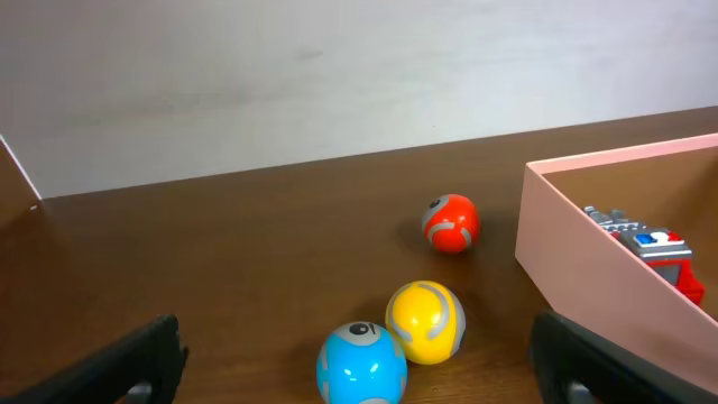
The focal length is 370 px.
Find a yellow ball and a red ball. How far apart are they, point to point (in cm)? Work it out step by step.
Yellow ball: at (424, 310), depth ≈ 25.0 cm
Red ball: at (450, 222), depth ≈ 34.9 cm
Offset across the image ≈ 6.9 cm
Depth offset = 34.9 - 25.0 = 9.9 cm
Straight-line distance = √(offset across the image² + depth offset²) = √(6.9² + 9.9²) = 12.1 cm
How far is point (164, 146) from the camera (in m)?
0.600
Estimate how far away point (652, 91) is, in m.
0.594
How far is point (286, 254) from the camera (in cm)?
41.3
